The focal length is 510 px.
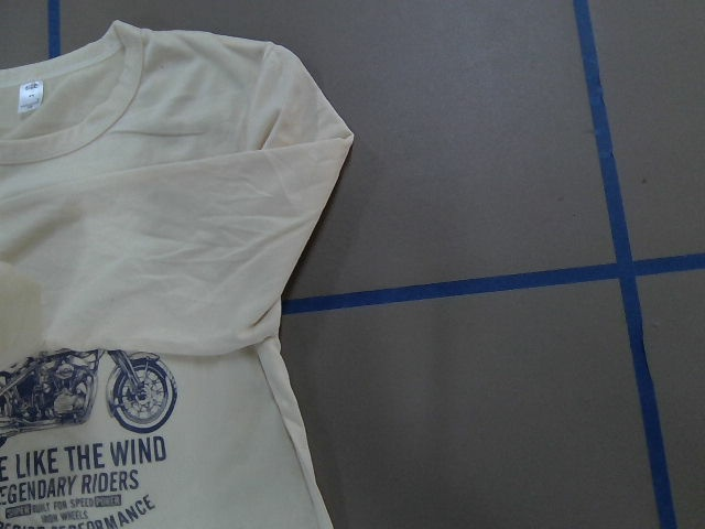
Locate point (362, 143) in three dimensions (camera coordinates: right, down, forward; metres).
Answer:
(0.006, -0.085, 0.363)

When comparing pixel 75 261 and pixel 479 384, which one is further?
pixel 75 261

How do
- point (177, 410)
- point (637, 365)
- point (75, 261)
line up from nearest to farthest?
point (637, 365) → point (177, 410) → point (75, 261)

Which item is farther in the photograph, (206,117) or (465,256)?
(206,117)

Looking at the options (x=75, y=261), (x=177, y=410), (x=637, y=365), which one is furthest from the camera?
(x=75, y=261)

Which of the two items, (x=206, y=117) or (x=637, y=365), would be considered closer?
(x=637, y=365)

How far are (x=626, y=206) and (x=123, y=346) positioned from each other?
0.355 m

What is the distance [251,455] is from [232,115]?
240mm

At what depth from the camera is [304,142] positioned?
358mm

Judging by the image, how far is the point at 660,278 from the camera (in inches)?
12.96

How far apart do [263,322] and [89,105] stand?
22.3 centimetres

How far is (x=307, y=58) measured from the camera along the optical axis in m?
0.377

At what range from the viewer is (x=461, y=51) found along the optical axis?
36.4cm

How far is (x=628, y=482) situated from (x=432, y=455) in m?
0.121

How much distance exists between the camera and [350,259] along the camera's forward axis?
0.353m

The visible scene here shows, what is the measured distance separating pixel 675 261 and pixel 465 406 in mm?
165

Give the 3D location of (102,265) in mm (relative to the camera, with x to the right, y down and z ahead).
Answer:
(-181, 2, 368)

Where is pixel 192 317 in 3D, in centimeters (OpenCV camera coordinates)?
(-11.0, 3.7, 34.6)

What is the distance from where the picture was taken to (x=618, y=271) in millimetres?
333

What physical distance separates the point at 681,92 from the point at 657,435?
227mm

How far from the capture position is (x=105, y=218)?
37.3 centimetres

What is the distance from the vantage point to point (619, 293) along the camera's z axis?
1.085ft

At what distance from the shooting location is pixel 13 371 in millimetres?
366
